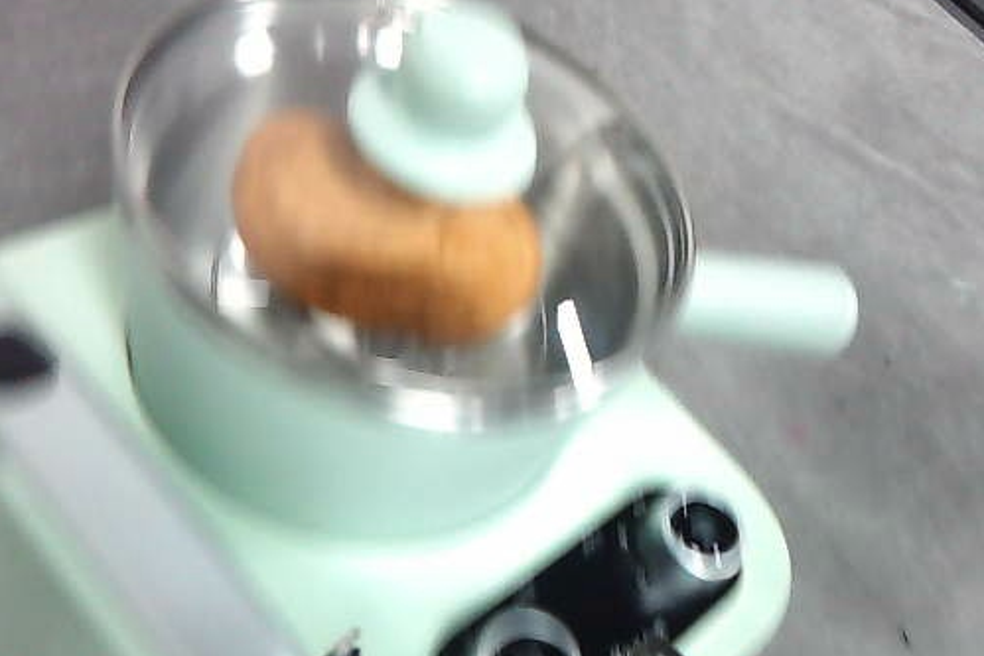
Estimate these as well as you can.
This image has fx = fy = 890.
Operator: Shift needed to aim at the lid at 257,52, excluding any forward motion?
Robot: Shift it 2.7 in left and 3.5 in up.
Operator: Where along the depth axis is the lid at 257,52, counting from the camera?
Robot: About 9.9 in from the camera.
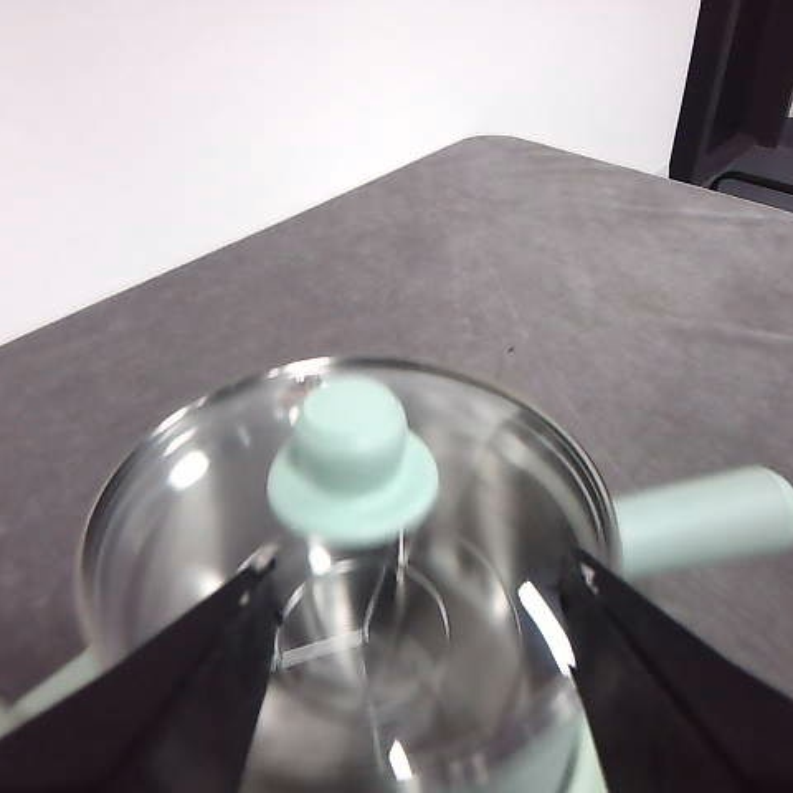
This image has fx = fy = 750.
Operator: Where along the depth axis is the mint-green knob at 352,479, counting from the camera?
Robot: About 8.1 in from the camera.
